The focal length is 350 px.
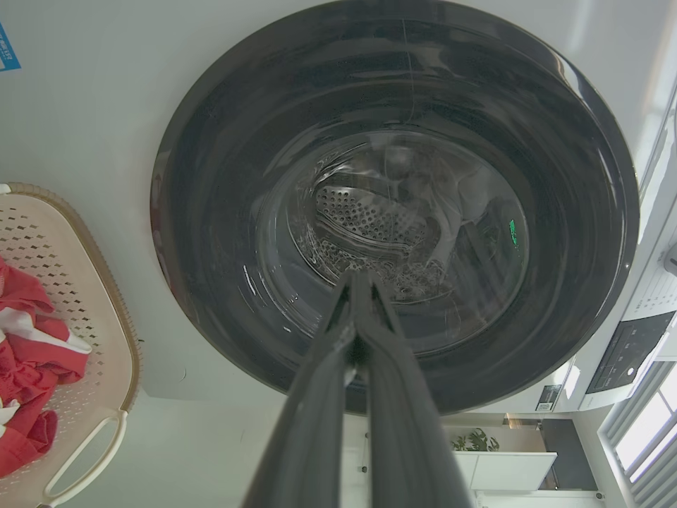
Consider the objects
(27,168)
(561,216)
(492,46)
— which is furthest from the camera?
(27,168)

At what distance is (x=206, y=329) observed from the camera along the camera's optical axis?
434 mm

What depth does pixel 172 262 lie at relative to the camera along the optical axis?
385 millimetres

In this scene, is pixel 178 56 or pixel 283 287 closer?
pixel 178 56

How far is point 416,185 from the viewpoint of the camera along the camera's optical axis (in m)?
0.361

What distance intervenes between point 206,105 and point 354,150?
0.441 ft

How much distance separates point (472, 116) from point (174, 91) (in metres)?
0.258

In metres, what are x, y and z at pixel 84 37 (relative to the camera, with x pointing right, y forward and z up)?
(-0.219, 0.301, 0.186)

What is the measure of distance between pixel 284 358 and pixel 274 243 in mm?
167

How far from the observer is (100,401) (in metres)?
0.430

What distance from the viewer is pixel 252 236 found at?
388 mm

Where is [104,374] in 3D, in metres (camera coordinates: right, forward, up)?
(-0.301, 0.442, -0.155)

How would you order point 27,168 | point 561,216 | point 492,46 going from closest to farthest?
point 492,46
point 561,216
point 27,168

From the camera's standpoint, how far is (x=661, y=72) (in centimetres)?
25.4

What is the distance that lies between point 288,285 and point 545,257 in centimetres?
29.2

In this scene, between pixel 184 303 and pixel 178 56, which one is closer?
pixel 178 56

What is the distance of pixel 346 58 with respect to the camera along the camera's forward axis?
0.266 metres

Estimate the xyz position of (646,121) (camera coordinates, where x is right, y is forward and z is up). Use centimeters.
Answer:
(26.0, 27.5, 11.3)

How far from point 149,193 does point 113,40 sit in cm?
14.0

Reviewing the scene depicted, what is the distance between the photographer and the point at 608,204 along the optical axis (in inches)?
10.86

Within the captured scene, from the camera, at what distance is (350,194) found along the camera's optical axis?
38.1 centimetres

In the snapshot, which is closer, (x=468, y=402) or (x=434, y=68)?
(x=434, y=68)

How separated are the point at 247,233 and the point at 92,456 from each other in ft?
1.068
